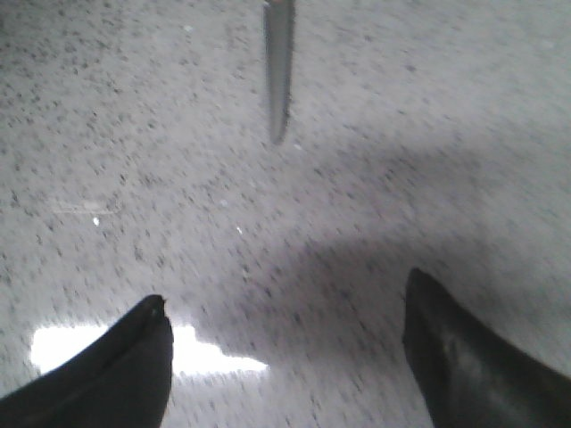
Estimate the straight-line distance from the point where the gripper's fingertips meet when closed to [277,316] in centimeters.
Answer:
9.9

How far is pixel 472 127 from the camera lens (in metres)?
0.226

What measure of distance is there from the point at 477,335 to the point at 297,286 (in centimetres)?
13.2

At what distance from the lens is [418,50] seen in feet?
0.765

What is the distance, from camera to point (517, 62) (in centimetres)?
23.2

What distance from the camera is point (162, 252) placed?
0.218 metres

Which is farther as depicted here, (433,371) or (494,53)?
(494,53)

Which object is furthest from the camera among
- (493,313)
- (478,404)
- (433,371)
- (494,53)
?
(494,53)

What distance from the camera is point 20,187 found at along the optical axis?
22.2 centimetres

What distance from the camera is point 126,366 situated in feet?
0.285

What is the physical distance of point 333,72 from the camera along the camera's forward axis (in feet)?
0.759

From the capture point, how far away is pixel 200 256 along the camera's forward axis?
0.713ft

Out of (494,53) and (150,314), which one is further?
(494,53)

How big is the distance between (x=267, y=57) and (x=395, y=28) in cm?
7.0

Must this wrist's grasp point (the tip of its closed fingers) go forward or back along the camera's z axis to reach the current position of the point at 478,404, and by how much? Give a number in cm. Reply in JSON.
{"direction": "back", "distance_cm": 3.8}

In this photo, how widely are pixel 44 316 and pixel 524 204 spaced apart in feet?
0.791

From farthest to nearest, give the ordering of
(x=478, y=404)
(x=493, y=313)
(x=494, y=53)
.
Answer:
(x=494, y=53) > (x=493, y=313) > (x=478, y=404)

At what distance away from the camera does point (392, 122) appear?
0.745ft

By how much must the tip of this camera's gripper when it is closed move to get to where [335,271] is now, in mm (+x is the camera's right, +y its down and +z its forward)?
(23, 1, 99)

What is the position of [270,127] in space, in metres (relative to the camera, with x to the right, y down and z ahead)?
(-0.006, -0.040, 0.226)

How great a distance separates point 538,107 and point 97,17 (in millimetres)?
236

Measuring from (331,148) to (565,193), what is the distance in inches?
4.66

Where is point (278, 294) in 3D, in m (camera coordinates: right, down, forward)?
(-0.002, 0.044, 0.214)

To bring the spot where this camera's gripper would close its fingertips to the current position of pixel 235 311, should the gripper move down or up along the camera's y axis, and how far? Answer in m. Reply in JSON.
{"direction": "down", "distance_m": 0.020}

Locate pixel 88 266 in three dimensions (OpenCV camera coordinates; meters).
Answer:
(-0.095, 0.031, 0.217)

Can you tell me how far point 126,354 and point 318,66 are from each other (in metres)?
0.184

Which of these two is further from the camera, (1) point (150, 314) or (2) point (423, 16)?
(2) point (423, 16)
